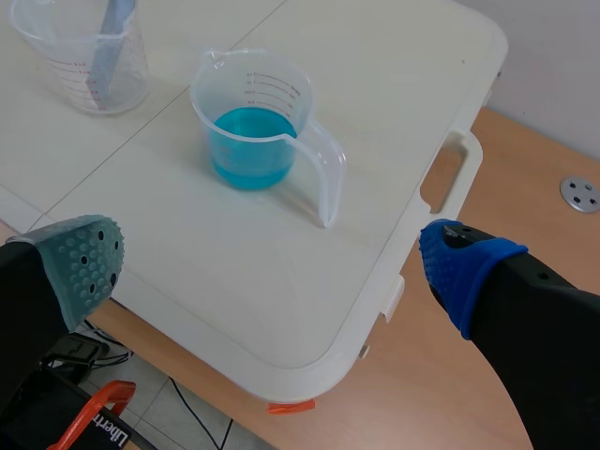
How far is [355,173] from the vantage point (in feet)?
1.189

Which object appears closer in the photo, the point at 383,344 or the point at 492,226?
the point at 383,344

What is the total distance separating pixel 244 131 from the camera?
335 mm

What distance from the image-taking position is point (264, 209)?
1.077 feet

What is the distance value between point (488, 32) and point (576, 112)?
1.153ft

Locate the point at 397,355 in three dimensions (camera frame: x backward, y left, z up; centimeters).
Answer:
(-50.5, -12.8, -18.4)

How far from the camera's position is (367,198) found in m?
0.352

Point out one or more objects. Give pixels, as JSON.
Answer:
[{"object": "blue-solution beaker", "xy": [255, 123]}]

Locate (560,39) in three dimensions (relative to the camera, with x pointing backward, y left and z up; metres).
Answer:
(-0.617, -0.435, 0.313)

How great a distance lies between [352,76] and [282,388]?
13.13 inches

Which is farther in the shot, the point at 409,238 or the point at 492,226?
the point at 492,226

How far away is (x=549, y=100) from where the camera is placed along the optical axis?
0.711m

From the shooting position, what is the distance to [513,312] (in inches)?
3.11

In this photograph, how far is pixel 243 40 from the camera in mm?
417

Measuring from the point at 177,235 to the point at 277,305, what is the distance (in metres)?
0.102

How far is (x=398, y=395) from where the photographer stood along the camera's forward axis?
48.4 cm

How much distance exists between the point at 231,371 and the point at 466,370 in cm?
38.5

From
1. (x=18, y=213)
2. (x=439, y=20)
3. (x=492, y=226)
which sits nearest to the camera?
(x=18, y=213)
